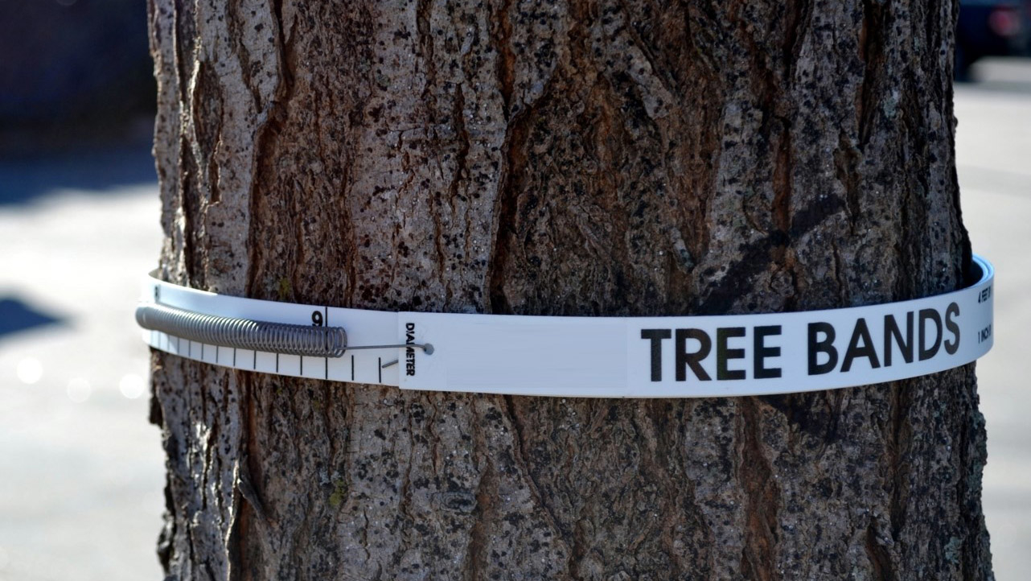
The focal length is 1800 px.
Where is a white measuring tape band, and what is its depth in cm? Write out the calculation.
Position in the image: (575, 343)
Opposite edges: (149, 343), (990, 343)
Apparent size = 990 − 149 = 841 px
Actual size ≈ 23.5 cm
Distance = focal length × actual size ÷ apparent size = 1800 × 23.5 ÷ 841 = 50.3 cm
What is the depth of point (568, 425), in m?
0.510
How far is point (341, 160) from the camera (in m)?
0.518
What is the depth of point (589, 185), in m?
0.504
